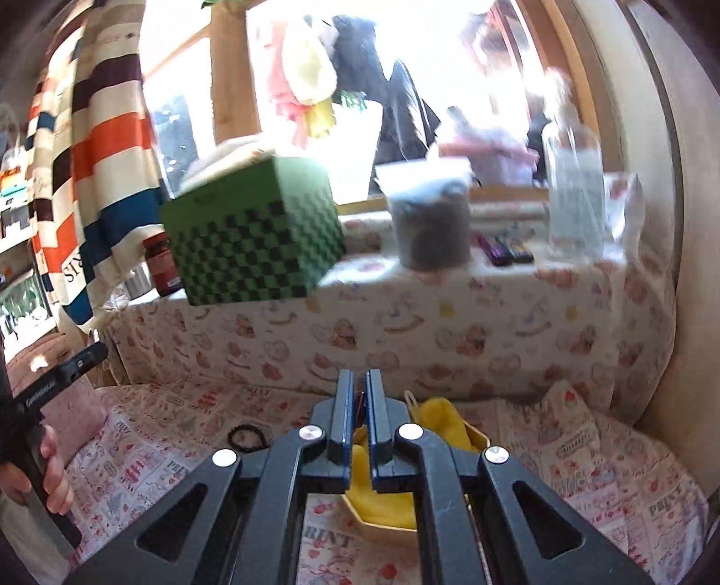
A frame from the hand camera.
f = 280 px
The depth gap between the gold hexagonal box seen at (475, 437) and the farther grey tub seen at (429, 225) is 2 inches.
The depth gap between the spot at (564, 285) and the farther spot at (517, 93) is 15 inches.
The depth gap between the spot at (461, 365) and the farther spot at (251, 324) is 2 inches.
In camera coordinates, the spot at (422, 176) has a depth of 9 inches.
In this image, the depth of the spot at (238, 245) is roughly 10 inches.
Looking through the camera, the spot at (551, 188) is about 9 inches away.
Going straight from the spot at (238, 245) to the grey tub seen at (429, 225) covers 7 inches.
